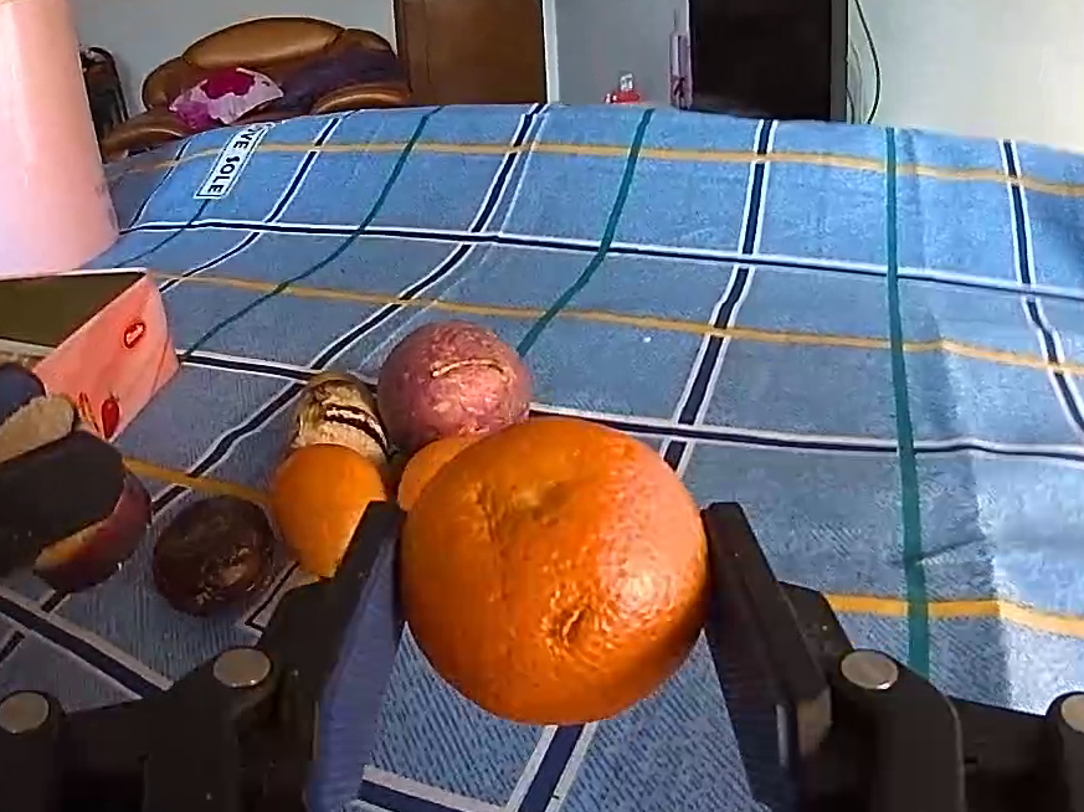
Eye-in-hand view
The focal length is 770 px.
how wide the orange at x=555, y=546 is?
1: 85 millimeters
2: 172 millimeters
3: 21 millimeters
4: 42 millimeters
4

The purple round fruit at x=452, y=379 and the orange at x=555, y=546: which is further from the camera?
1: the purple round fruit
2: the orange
1

